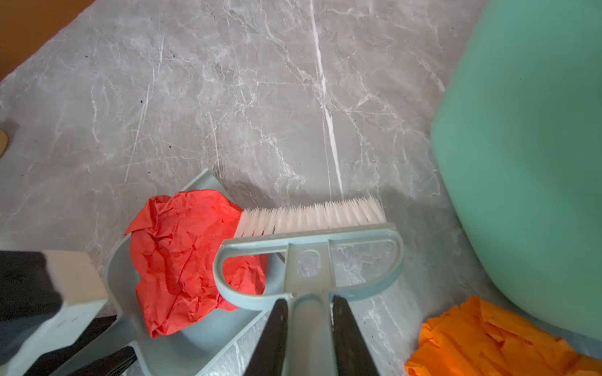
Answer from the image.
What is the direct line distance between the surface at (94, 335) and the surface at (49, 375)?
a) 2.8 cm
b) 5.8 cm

a)

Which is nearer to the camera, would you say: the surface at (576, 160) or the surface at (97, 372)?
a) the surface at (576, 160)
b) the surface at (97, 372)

a)

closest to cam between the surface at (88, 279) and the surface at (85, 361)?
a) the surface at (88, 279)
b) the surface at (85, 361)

a)

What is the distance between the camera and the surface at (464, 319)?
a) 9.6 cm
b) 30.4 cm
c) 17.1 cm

c)

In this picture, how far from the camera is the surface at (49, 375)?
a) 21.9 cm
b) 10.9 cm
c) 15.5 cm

c)

